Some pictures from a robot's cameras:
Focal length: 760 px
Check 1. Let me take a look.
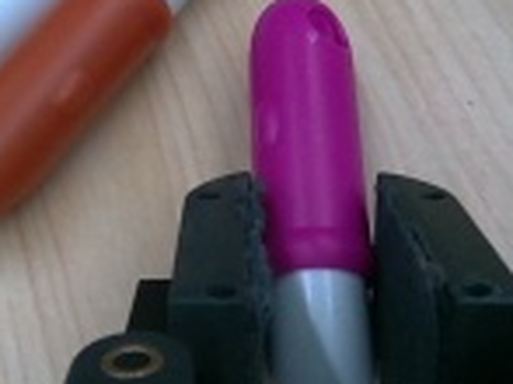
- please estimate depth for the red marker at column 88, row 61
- 11.3 cm
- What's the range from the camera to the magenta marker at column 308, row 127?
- 9.5 cm
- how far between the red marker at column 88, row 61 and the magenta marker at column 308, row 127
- 3.8 cm
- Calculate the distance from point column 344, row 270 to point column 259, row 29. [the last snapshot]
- 4.0 cm
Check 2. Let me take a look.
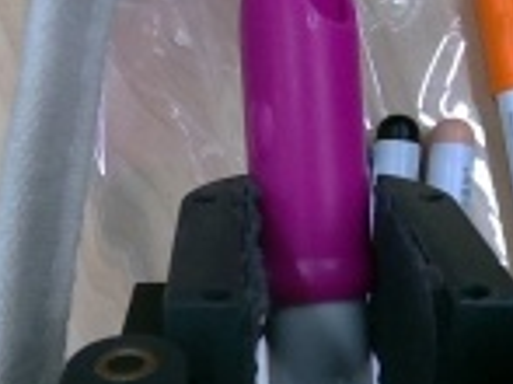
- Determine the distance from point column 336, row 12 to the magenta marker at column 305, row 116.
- 2.0 cm
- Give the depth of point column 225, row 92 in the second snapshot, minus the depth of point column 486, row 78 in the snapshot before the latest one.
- 13.3 cm
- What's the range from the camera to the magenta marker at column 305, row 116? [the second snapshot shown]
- 10.5 cm
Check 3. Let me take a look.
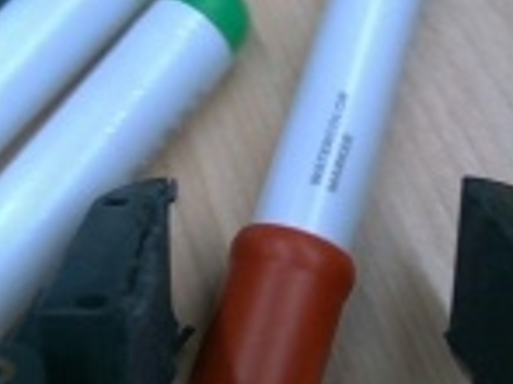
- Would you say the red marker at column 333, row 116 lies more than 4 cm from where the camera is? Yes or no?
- yes
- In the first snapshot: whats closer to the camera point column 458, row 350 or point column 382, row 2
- point column 458, row 350
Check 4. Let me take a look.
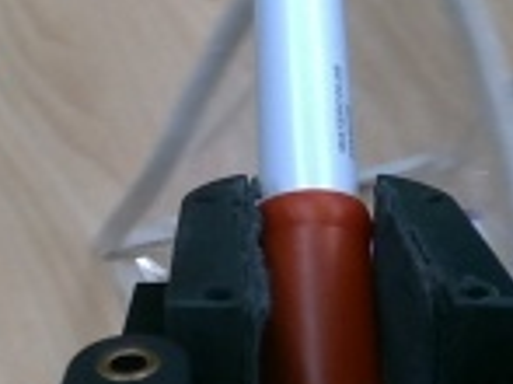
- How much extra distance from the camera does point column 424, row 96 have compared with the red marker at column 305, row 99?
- 33.9 cm
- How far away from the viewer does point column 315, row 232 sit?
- 9.5 cm
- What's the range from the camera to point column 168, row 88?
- 40.6 cm
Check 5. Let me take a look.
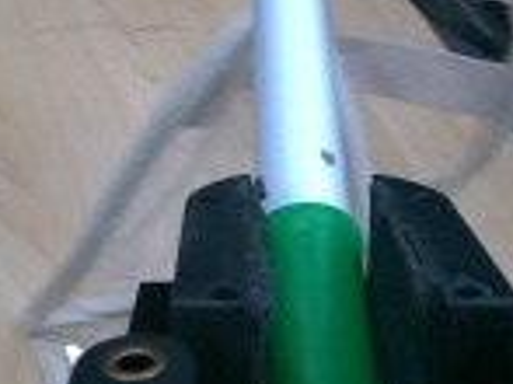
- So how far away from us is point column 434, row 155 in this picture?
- 50.9 cm
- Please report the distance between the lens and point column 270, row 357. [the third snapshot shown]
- 9.3 cm
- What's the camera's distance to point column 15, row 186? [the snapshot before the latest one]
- 35.0 cm
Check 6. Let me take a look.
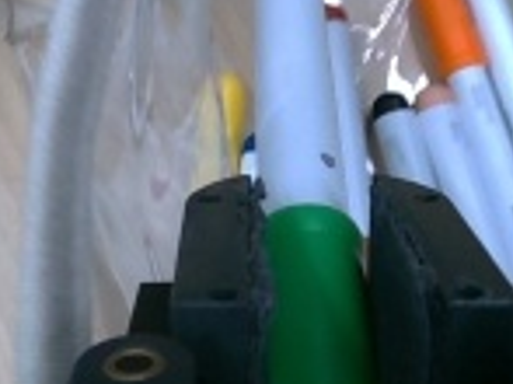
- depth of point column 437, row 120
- 27.0 cm
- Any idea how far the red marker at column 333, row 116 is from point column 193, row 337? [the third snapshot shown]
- 3.6 cm
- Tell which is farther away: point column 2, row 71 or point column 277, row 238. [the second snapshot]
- point column 2, row 71
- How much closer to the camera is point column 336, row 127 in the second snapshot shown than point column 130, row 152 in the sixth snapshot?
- 16.8 cm
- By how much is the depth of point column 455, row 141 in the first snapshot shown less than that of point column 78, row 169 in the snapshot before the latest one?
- 29.1 cm
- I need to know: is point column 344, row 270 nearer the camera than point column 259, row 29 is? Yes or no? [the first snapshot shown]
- yes
